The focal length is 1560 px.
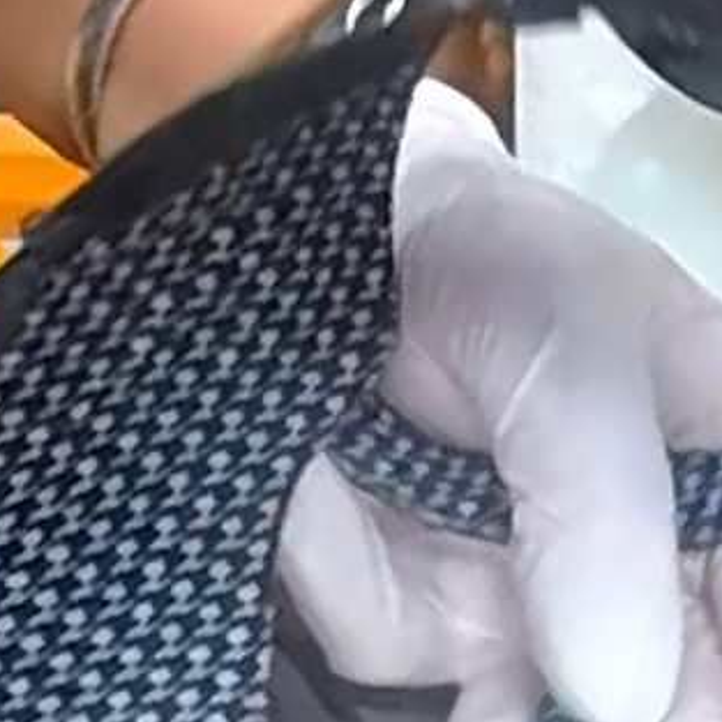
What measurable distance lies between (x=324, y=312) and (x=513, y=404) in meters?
0.028

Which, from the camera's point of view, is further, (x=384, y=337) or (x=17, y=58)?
(x=17, y=58)

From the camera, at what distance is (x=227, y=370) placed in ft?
0.677

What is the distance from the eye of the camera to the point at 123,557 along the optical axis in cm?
20.8

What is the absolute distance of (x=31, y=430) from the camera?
7.68 inches

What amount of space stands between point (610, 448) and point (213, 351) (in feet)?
0.173

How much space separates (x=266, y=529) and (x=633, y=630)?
5.1 cm

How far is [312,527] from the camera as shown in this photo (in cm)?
22.0

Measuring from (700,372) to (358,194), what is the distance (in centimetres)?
5.3

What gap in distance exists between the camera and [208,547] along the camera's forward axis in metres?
0.211

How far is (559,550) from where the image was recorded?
19.8cm

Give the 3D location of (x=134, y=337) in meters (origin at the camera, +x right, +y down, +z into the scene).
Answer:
(-0.027, -0.003, 0.197)

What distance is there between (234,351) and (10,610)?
0.042m

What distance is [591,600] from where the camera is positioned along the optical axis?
0.645ft

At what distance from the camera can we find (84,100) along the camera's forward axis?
1.028 feet

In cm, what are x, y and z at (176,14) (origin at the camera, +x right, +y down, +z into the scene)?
(-3.5, -6.6, 30.1)

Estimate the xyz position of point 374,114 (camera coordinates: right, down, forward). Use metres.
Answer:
(0.002, -0.032, 0.203)

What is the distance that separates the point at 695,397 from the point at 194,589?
7.2cm

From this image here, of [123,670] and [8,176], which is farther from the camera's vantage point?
[8,176]

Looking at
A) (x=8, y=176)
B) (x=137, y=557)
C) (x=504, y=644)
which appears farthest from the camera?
(x=8, y=176)

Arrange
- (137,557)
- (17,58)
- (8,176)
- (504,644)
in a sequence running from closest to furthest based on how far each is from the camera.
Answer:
(137,557), (504,644), (17,58), (8,176)

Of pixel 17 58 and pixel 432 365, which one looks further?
pixel 17 58

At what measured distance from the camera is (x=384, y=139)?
208 mm
